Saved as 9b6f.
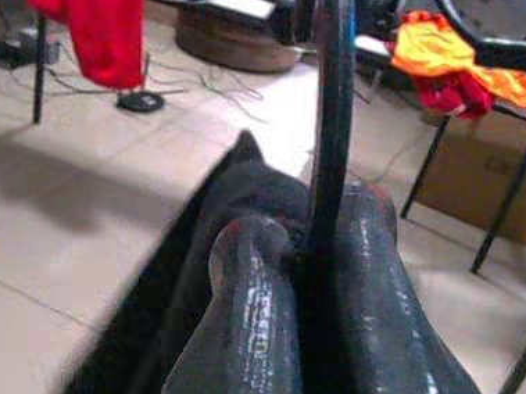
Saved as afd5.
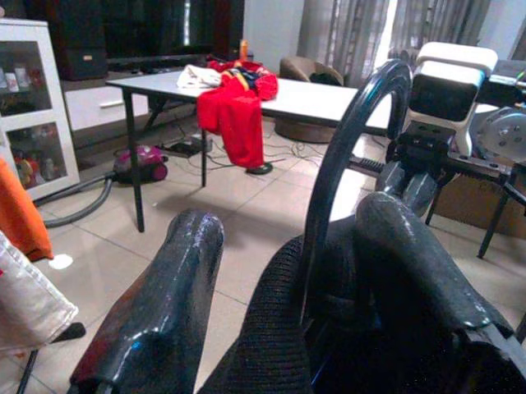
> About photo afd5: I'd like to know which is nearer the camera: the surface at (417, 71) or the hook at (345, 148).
the hook at (345, 148)
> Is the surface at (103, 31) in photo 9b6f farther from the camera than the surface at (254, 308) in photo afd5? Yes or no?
yes
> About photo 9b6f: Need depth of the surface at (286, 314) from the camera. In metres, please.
0.068 meters
